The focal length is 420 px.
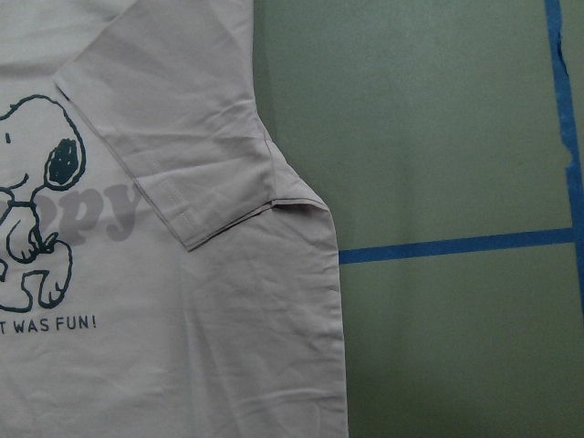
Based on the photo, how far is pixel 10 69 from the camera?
33.9cm

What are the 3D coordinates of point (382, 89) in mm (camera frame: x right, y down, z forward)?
(64, -92, 302)

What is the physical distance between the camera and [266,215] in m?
0.308

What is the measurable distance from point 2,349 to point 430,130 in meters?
0.367

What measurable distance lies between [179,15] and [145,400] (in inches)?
11.54

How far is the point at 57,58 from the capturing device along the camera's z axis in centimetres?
33.4

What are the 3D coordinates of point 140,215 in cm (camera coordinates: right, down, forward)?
(-11.5, -0.1, 32.0)

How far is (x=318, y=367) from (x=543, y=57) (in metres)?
0.266

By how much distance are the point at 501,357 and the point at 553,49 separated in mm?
213

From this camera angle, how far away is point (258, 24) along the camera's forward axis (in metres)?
0.315

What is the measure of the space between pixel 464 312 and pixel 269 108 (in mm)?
201

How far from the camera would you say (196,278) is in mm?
312

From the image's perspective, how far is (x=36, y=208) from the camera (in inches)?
13.04

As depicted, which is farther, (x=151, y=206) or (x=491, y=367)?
(x=151, y=206)

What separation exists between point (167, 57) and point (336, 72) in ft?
0.426

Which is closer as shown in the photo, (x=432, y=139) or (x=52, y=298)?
(x=432, y=139)

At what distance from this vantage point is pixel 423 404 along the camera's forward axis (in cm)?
29.2

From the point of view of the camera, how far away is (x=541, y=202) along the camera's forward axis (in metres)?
0.286

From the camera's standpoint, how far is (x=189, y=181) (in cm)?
31.6

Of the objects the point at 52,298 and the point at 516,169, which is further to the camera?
the point at 52,298

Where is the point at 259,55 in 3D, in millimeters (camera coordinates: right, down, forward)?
(-25, -121, 314)
